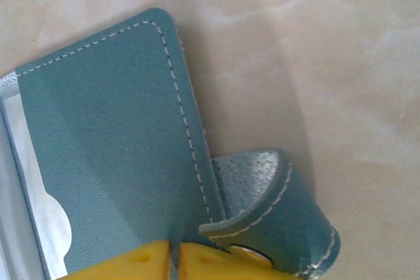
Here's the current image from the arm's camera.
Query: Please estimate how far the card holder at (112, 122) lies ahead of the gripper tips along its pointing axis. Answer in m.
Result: 0.014
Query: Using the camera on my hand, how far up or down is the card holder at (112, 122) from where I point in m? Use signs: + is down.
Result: -0.036
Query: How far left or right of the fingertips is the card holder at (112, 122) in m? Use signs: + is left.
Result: +0.019
